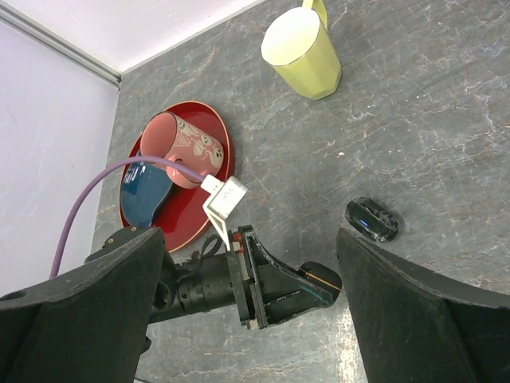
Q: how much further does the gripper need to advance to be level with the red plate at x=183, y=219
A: Still 25.2cm.
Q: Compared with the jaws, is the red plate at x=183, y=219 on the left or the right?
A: For the red plate at x=183, y=219, it's left.
